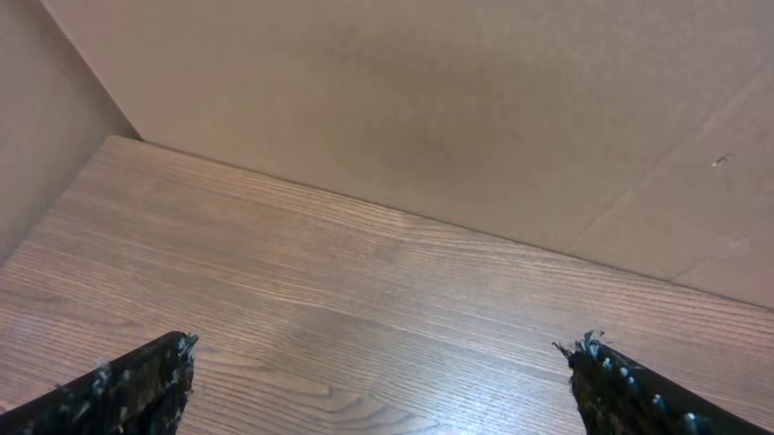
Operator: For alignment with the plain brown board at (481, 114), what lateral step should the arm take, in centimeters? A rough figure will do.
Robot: 9 centimeters to the right
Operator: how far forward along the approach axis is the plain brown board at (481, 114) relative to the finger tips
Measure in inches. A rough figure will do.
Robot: 12 inches
